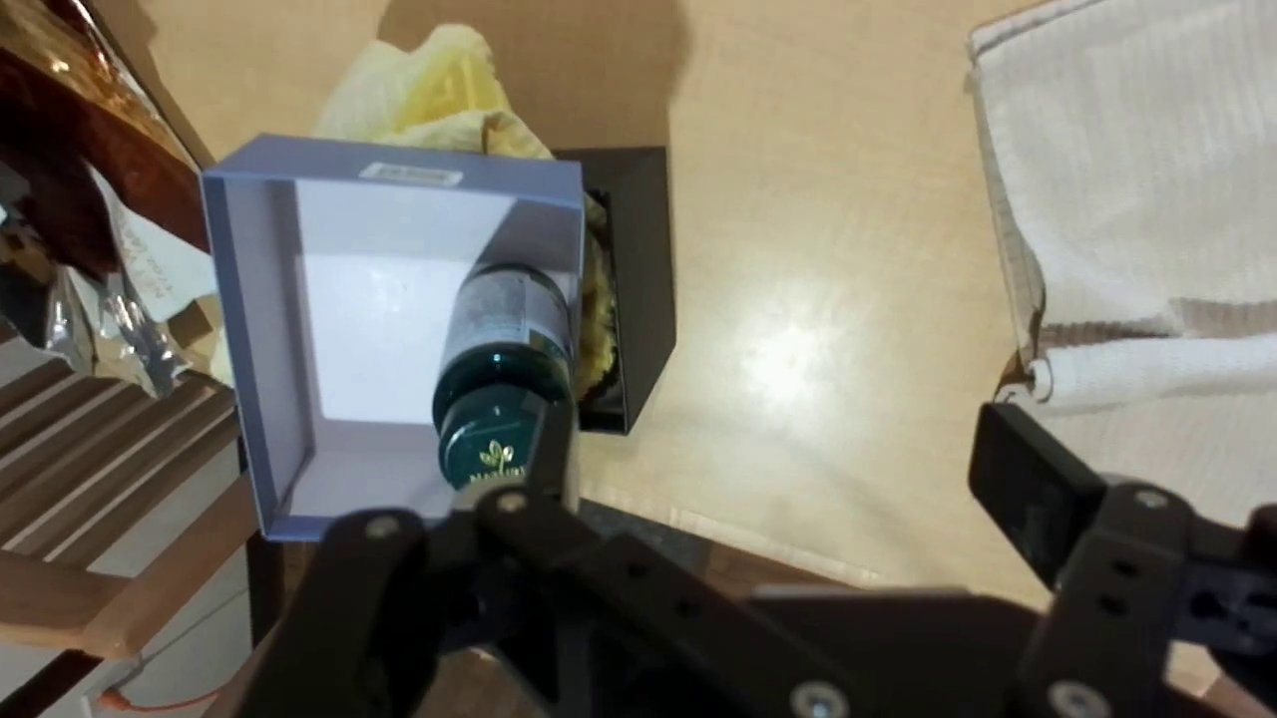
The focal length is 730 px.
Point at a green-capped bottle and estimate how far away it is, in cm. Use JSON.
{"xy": [507, 347], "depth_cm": 24.6}
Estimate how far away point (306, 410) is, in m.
0.332
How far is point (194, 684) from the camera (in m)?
1.604
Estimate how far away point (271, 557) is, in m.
1.720
